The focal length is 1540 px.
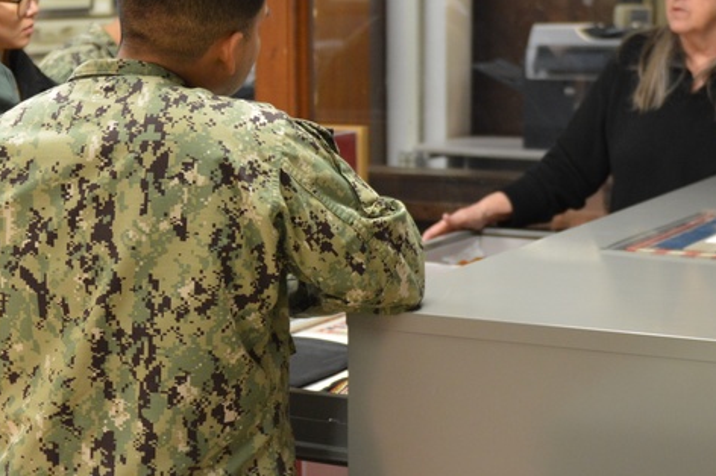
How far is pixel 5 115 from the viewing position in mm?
1718

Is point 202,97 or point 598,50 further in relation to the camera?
point 598,50

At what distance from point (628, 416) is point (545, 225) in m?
2.19

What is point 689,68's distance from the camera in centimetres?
330

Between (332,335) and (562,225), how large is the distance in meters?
1.70

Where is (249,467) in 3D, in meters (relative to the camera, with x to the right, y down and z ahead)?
(-0.12, 0.26, 1.73)

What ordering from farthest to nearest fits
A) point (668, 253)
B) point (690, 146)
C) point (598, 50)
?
point (598, 50), point (690, 146), point (668, 253)

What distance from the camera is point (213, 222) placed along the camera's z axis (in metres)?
1.63

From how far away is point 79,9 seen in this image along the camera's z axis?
15.1 feet

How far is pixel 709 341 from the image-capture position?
1563 millimetres

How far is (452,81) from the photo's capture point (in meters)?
4.10

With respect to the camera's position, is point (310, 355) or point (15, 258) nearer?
point (15, 258)

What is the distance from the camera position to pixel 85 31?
4383 mm

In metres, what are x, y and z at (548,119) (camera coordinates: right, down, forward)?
(0.49, -0.31, 4.01)

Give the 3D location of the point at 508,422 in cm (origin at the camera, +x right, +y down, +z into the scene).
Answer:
(16, 20, 170)

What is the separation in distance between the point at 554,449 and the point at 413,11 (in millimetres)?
2576

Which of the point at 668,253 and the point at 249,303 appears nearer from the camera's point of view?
the point at 249,303

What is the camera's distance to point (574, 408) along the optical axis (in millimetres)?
1653

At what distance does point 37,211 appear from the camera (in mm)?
1658

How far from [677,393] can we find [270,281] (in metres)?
0.44

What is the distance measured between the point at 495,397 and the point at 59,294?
49cm

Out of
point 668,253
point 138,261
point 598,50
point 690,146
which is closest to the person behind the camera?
point 138,261

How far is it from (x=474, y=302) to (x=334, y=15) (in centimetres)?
248
